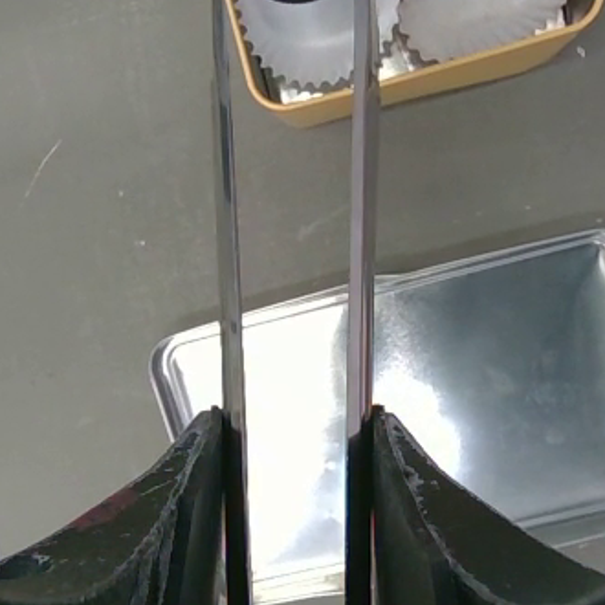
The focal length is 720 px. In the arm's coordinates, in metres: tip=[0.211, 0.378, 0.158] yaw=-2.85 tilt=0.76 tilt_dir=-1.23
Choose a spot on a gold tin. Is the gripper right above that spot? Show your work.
Gold tin: at (468, 70)
Where the gripper would land: (324, 339)
Error right in the image ≈ 0.049 m
Error up in the image ≈ 0.096 m
Image right, in the arm's axes = (cos(yaw), sin(yaw)) = (cos(-2.85), sin(-2.85)) = (-0.958, -0.287)
Image up, in the arm's axes = (-sin(yaw), cos(yaw)) = (0.287, -0.958)
Move = error right · image right + error up · image up = 0.049 · (-0.958, -0.287) + 0.096 · (0.287, -0.958) = (-0.019, -0.106) m
Target = tip + move = (0.211, 0.378) + (-0.019, -0.106) = (0.192, 0.272) m
Distance to move = √((-0.019)² + (-0.106)²) = 0.108 m
Lined up (within 0.02 m)? 0.108 ≥ 0.02, so no
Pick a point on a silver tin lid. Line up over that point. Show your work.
Silver tin lid: at (468, 391)
Where the gripper would land: (324, 339)
Error right in the image ≈ 0.059 m
Error up in the image ≈ -0.021 m
Image right, in the arm's axes = (cos(yaw), sin(yaw)) = (cos(-2.85), sin(-2.85)) = (-0.958, -0.287)
Image up, in the arm's axes = (-sin(yaw), cos(yaw)) = (0.287, -0.958)
Move = error right · image right + error up · image up = 0.059 · (-0.958, -0.287) + (-0.021) · (0.287, -0.958) = (-0.063, 0.003) m
Target = tip + move = (0.211, 0.378) + (-0.063, 0.003) = (0.148, 0.381) m
Distance to move = √((-0.063)² + 0.003²) = 0.063 m
Lined up to begin with (within 0.02 m)? 0.063 ≥ 0.02, so no
